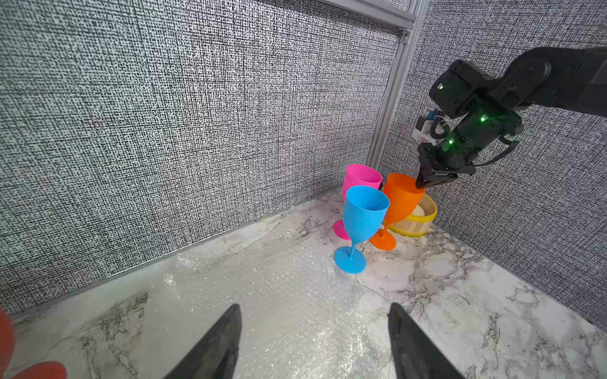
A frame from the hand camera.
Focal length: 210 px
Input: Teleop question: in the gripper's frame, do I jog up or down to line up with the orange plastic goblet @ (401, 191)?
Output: down
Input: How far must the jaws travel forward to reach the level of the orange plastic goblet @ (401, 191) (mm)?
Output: 345
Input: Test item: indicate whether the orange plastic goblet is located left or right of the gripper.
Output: right
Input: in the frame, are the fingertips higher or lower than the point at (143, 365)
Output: higher
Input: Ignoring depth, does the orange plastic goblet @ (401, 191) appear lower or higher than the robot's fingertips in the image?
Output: higher
